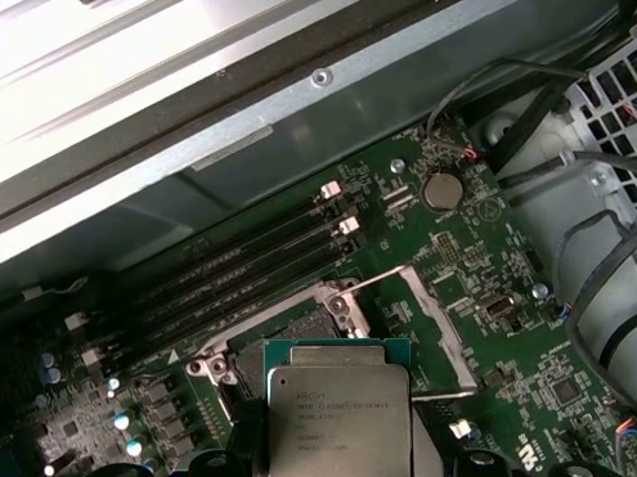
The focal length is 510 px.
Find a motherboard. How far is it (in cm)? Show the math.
Location: (402, 243)
Edges: (30, 321), (555, 299)
Apparent size = sqrt((555 - 30)^2 + (321 - 299)^2) = 525 px
Physical size: about 28.3 cm
Depth = focal length * physical size / apparent size = 510 * 28.3 / 525 = 27.5 cm
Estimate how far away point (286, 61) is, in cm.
13.0
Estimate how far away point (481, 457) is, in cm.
10.9
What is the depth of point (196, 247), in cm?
27.6
